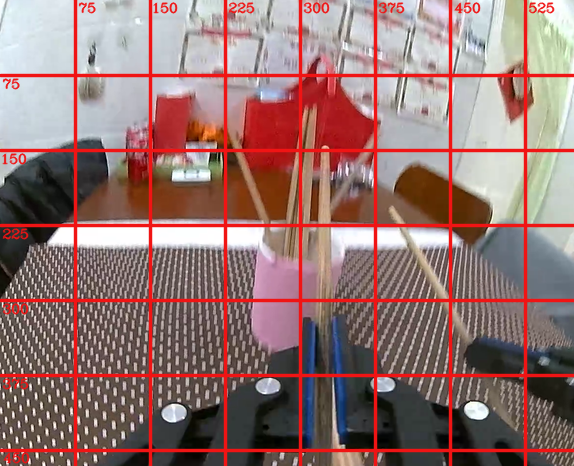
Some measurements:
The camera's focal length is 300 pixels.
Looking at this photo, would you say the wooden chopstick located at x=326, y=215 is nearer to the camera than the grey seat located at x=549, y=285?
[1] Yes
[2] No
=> 1
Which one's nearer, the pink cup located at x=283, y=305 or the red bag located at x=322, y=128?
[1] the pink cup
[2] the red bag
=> 1
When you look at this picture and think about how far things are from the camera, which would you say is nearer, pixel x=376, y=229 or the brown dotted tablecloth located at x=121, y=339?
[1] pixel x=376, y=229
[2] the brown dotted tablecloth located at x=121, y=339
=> 2
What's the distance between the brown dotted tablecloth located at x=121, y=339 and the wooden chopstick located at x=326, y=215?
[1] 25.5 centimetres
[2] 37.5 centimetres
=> 1
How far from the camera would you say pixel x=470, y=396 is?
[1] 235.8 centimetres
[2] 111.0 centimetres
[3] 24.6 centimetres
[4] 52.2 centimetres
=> 3
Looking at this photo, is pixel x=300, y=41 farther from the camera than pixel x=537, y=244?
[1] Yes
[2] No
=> 1
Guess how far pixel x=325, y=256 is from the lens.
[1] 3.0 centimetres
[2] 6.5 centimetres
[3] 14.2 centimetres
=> 3
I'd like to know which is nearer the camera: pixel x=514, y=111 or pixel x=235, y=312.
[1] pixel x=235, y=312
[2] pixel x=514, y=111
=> 1
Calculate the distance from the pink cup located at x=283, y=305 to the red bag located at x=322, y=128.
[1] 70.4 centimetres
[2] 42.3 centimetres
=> 1
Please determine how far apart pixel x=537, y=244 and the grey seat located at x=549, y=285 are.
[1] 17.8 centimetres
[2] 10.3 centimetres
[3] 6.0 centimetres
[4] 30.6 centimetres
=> 2
